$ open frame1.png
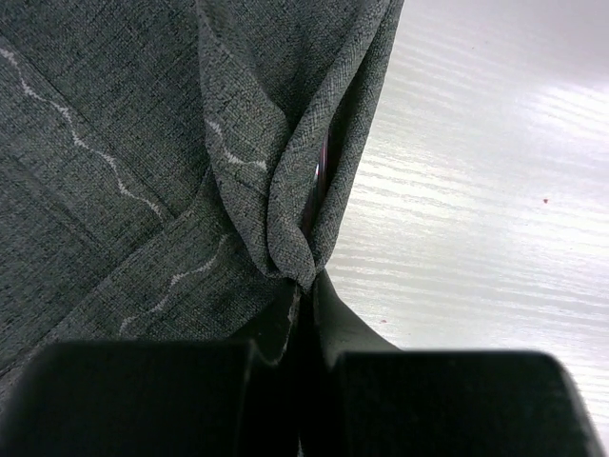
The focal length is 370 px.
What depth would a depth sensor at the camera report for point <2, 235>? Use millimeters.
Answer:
133 mm
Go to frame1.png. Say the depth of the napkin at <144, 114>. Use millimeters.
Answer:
140 mm
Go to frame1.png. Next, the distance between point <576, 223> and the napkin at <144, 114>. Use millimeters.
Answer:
201 mm
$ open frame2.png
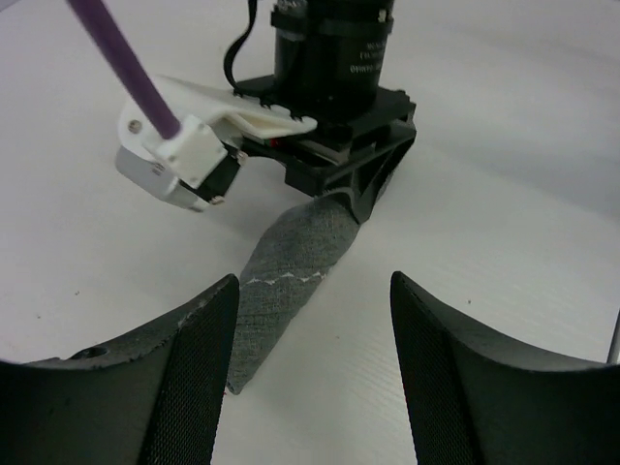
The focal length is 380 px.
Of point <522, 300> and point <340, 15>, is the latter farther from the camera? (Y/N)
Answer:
N
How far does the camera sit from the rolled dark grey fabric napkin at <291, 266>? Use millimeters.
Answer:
250 mm
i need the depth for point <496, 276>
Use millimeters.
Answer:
283 mm
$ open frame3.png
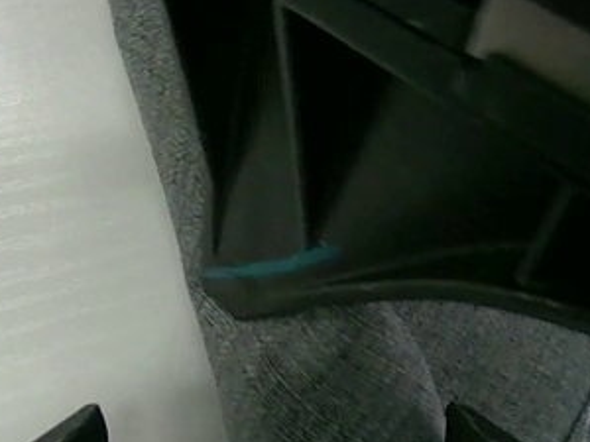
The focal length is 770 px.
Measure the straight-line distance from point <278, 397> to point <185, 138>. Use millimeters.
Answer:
56 mm
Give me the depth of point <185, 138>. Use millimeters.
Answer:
159 mm
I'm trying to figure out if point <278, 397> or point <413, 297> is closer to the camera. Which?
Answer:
point <413, 297>
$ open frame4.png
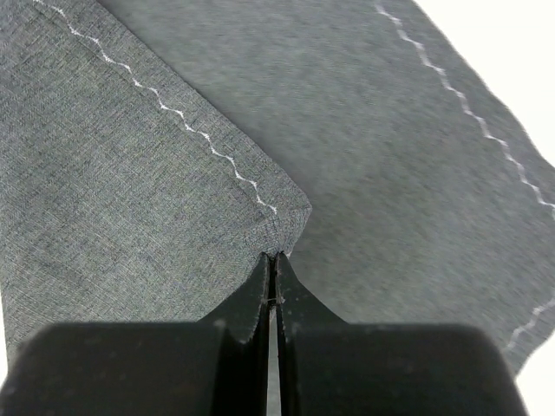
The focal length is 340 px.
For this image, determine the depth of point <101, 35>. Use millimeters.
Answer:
211 mm
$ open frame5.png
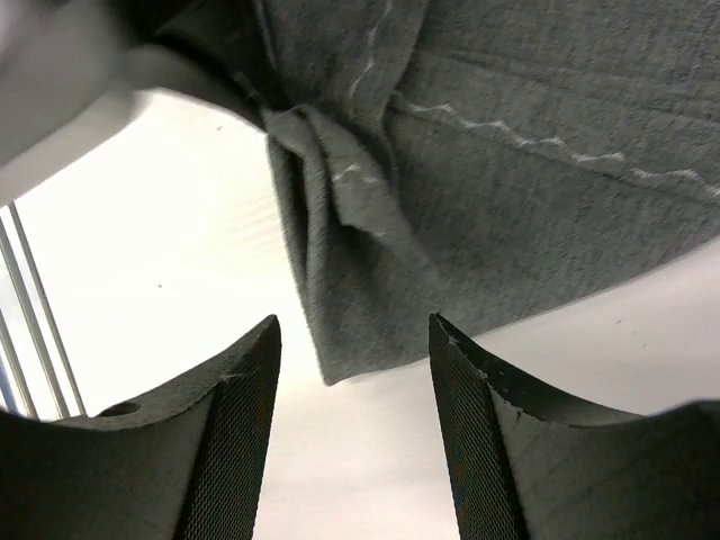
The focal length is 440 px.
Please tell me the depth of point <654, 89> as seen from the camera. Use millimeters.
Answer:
164 mm
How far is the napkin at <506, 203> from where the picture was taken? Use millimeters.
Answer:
191 mm
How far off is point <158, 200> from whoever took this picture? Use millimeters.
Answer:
245 mm
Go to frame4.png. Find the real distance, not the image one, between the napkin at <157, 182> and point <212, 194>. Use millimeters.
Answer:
36 mm
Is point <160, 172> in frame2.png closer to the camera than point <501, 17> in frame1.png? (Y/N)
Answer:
Y
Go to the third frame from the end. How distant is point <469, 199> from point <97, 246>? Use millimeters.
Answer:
93 mm
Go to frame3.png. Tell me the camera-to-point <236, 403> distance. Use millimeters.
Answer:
151 mm
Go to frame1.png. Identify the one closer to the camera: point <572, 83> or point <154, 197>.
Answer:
point <154, 197>
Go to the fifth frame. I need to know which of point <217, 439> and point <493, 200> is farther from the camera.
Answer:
point <493, 200>
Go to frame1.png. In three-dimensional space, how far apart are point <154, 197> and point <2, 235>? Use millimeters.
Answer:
54 mm
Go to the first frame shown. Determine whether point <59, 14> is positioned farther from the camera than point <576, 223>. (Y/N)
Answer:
N
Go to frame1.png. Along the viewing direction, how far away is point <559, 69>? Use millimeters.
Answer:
178 mm
